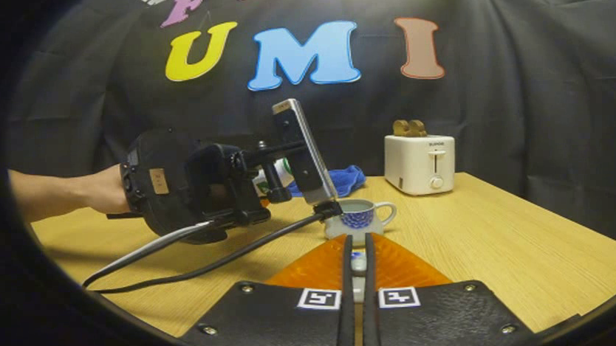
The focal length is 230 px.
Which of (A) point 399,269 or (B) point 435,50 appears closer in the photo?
(A) point 399,269

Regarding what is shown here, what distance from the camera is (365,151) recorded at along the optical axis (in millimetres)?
656

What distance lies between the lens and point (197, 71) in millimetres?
679

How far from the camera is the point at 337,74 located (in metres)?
0.60

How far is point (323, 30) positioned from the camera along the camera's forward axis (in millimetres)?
567

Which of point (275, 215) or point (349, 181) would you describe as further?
point (349, 181)

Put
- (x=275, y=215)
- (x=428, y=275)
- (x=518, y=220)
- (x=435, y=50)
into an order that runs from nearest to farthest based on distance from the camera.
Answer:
1. (x=428, y=275)
2. (x=518, y=220)
3. (x=275, y=215)
4. (x=435, y=50)

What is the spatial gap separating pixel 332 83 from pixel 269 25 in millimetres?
350

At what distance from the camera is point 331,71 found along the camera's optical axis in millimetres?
603

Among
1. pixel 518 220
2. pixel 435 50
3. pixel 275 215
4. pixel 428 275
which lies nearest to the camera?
pixel 428 275

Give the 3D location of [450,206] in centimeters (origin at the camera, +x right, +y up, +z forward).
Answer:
(27.6, -7.9, 36.9)

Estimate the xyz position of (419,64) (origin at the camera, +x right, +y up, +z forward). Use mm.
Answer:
(329, 380, 546)

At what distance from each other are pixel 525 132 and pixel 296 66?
30.68 inches

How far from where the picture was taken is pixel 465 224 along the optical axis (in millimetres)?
282

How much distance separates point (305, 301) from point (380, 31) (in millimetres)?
759

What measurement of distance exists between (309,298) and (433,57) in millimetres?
756

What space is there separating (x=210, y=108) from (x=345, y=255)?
764 millimetres

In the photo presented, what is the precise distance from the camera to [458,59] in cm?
50.6

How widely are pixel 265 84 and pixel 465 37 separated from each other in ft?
2.35

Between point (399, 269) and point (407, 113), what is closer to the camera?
point (399, 269)

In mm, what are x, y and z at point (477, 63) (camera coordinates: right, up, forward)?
(537, 410, 474)

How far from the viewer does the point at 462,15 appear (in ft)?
1.40

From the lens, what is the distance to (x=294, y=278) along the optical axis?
90 millimetres
